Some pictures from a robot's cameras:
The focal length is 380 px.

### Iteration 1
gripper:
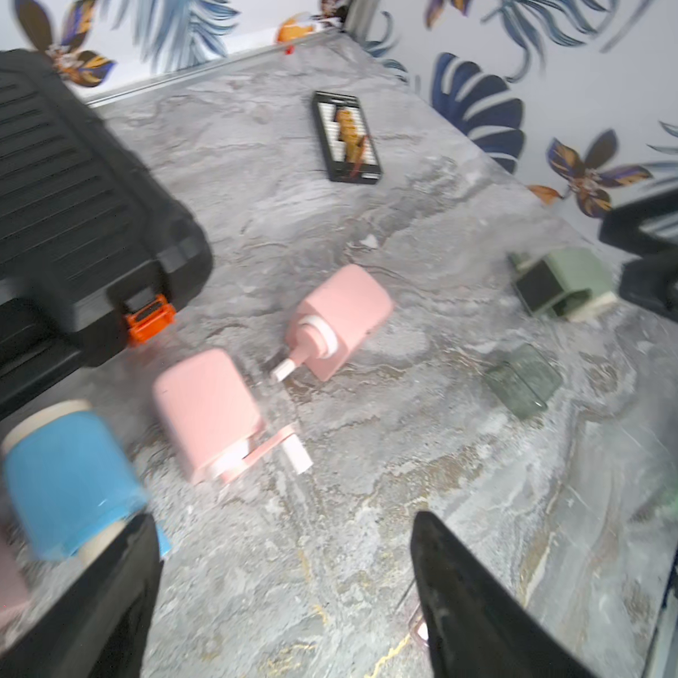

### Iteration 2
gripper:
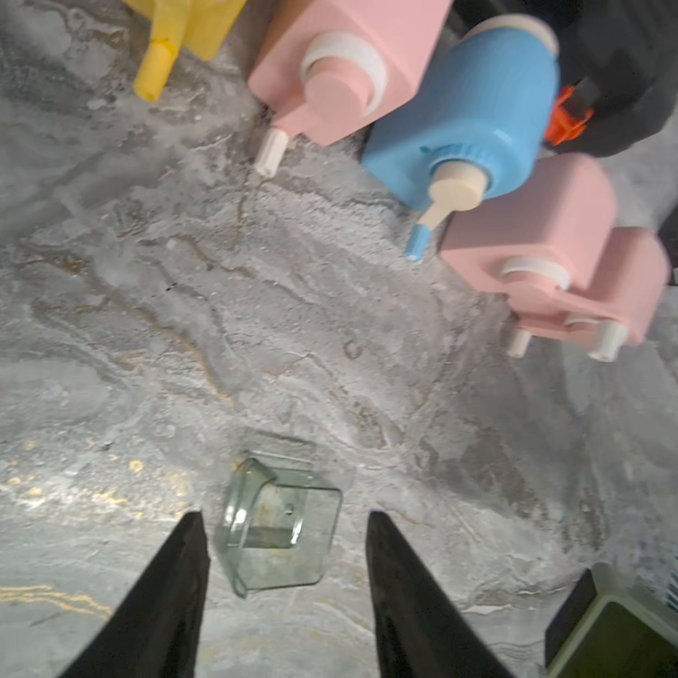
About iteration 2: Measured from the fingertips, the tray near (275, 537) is 147 millimetres away.
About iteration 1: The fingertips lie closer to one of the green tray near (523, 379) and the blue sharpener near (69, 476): the blue sharpener.
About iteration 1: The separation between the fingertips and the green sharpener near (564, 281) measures 438 millimetres.
